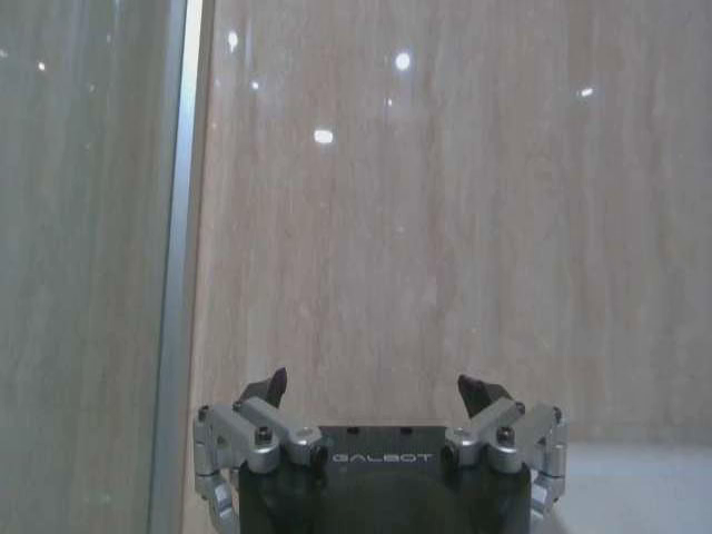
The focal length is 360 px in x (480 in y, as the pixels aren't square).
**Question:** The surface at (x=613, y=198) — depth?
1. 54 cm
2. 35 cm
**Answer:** 2

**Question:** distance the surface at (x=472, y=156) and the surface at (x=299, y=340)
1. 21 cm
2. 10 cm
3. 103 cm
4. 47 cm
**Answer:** 1

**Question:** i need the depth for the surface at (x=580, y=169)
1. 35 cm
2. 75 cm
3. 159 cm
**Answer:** 1

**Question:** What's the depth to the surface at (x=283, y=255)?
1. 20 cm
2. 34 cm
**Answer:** 2

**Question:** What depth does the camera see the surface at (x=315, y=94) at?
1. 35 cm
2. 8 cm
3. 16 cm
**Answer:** 1

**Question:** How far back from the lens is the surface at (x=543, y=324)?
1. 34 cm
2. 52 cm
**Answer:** 1

